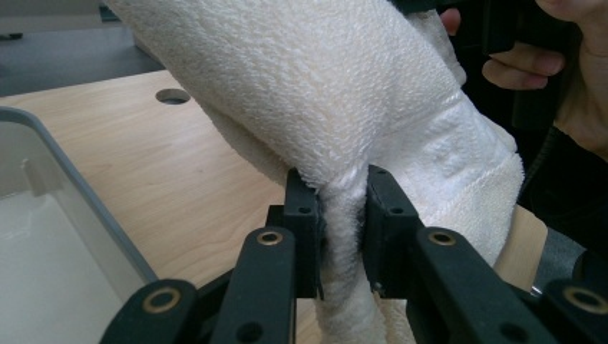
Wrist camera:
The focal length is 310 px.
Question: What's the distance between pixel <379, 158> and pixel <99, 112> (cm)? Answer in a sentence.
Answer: From pixel <379, 158> to pixel <99, 112> it is 42.1 cm.

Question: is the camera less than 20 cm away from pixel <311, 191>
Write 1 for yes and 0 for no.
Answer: 1

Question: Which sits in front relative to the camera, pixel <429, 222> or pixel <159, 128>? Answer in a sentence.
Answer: For pixel <429, 222> versus pixel <159, 128>, closer to the camera is pixel <429, 222>.

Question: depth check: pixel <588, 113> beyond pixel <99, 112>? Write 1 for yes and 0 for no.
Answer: 0

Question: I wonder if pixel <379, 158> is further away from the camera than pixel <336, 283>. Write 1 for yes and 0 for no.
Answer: 1

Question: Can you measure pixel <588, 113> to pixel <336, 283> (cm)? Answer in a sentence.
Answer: The vector from pixel <588, 113> to pixel <336, 283> has a length of 21.7 cm.

